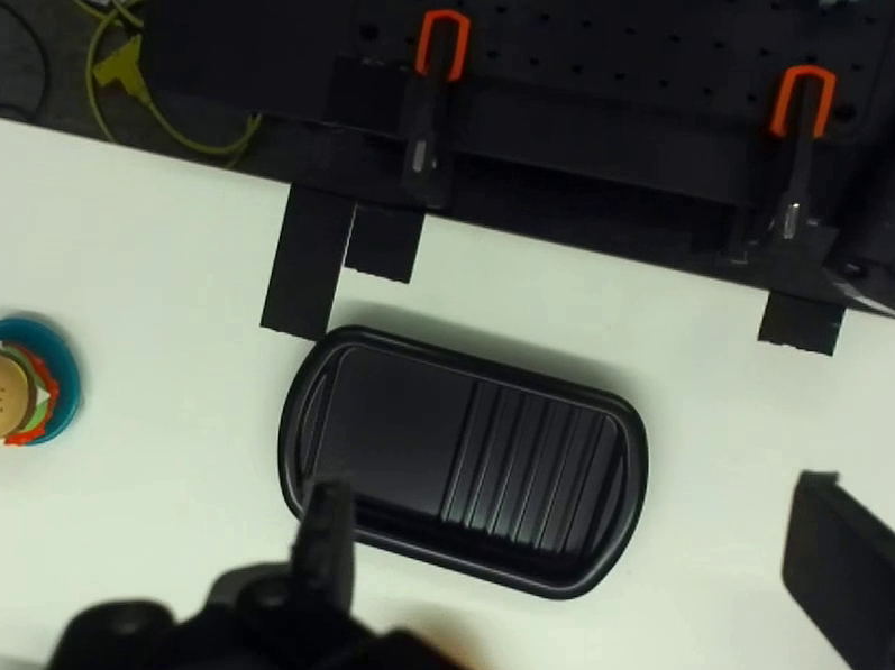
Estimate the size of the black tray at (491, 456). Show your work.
Real size ≈ 26.0 cm
Edges: (283, 413), (638, 512)
Apparent size = sqrt((638 - 283)^2 + (512 - 413)^2) = 369 px
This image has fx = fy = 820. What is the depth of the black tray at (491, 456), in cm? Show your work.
Depth = focal length * real size / apparent size = 820 * 26.0 / 369 = 57.8 cm
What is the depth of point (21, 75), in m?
1.63
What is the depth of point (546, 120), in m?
0.52
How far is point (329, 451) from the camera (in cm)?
61.6
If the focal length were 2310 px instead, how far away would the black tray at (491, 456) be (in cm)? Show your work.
Depth = focal length * real size / apparent size = 2310 * 26.0 / 369 = 162.8 cm
